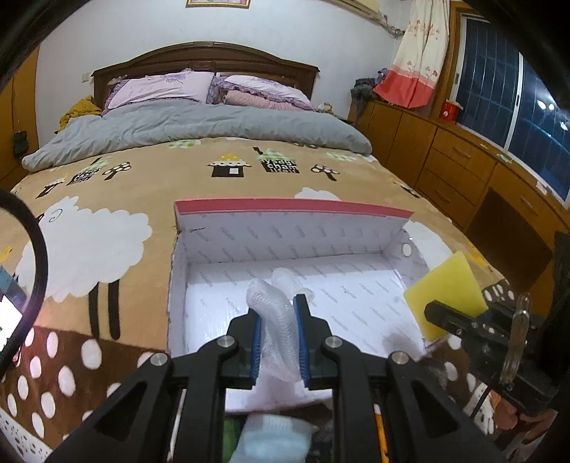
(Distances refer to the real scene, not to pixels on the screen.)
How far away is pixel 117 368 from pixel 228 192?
35.8cm

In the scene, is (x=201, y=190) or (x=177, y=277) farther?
(x=201, y=190)

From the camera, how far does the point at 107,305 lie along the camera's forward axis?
0.176m

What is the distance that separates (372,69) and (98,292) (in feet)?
8.798

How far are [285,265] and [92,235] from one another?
31.0cm

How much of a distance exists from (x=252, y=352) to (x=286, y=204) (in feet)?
0.504

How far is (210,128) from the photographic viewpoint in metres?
0.703

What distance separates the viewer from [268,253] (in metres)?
0.255

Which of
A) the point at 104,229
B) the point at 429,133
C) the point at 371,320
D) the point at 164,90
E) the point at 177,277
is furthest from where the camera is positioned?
the point at 429,133

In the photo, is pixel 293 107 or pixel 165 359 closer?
pixel 165 359

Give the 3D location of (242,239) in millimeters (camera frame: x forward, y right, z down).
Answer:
(230, -35, -4)

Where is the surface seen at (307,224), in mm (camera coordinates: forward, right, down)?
(231, 34, -20)

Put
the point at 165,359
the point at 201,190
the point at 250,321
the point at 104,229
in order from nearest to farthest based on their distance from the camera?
the point at 165,359 < the point at 250,321 < the point at 104,229 < the point at 201,190

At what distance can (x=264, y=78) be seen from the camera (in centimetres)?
153.4

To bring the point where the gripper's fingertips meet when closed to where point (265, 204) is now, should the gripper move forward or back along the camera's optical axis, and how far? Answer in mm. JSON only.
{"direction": "forward", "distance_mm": 69}

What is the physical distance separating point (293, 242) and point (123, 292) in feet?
0.672

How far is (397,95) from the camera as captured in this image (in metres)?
1.377

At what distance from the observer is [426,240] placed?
1.294 feet

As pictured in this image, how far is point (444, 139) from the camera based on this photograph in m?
0.997

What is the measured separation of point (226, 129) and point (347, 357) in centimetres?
83.0

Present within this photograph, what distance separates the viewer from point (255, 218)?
0.209m

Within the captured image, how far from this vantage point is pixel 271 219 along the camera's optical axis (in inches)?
8.49

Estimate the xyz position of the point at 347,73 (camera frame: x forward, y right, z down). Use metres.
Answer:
(1.623, 0.731, -1.728)

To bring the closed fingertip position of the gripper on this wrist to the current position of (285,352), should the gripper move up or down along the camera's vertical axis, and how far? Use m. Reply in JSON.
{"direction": "down", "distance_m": 0.021}

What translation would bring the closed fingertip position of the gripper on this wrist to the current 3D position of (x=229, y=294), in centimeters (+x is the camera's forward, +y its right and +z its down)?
(9.1, -4.7, 1.8)

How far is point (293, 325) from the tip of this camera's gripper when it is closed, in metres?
0.029

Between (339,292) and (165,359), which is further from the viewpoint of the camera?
(339,292)
